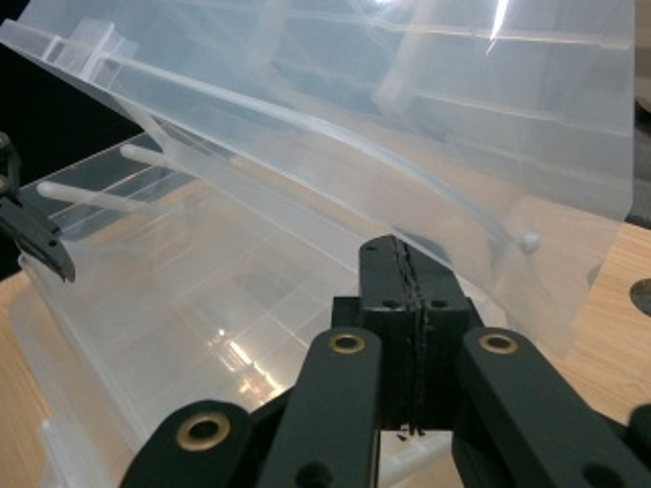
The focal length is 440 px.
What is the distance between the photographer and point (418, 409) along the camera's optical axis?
3.09 inches

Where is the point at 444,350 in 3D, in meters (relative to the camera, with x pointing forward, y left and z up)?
(0.078, -0.021, -0.019)

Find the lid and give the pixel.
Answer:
(357, 112)

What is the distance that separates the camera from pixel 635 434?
0.052 meters

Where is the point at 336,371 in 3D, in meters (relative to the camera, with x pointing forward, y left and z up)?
(0.064, -0.002, -0.018)

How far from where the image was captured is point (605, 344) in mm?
324

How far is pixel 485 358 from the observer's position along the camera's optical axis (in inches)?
2.59

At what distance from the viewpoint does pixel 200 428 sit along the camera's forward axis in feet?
0.186

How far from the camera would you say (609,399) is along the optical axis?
0.291 m

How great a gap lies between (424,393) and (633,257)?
40.5 cm

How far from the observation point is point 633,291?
356 millimetres

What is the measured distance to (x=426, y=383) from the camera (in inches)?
3.06

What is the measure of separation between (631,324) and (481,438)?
1.143ft

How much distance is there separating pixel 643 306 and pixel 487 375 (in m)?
0.372
